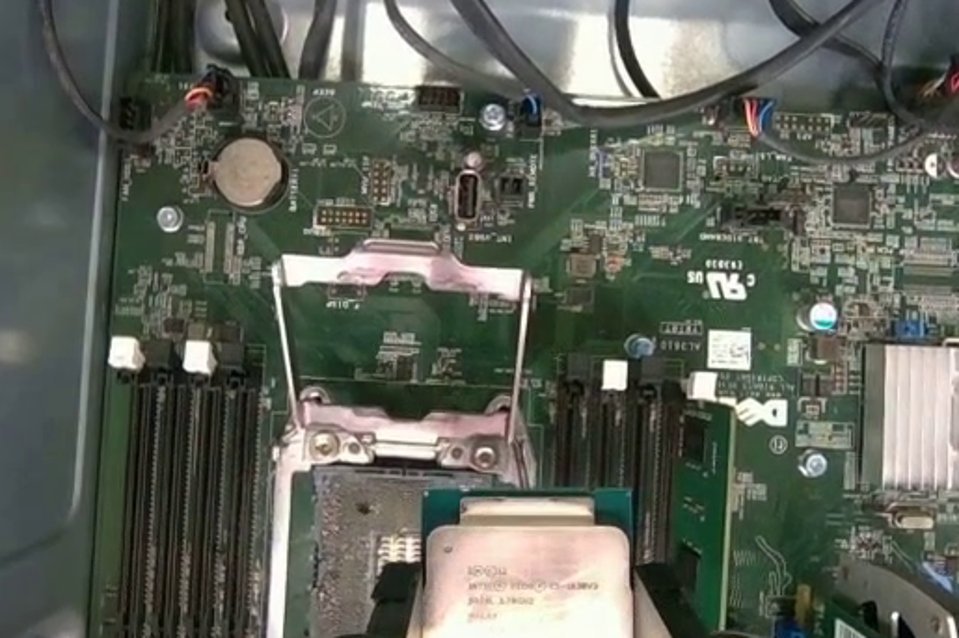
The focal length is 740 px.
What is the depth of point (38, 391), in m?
0.189
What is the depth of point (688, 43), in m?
0.238
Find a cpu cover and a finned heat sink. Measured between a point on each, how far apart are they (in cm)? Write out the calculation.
Cpu cover: at (406, 270), depth: about 21.8 cm
Finned heat sink: at (946, 419), depth: about 20.8 cm
Offset in the image plane: about 16.0 cm
Depth offset = 21.8 - 20.8 = 1.0 cm
Total distance = sqrt(offset in the image plane^2 + depth offset^2) = sqrt(16.0^2 + 1.0^2) = 16.0 cm
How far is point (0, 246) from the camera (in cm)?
17.2
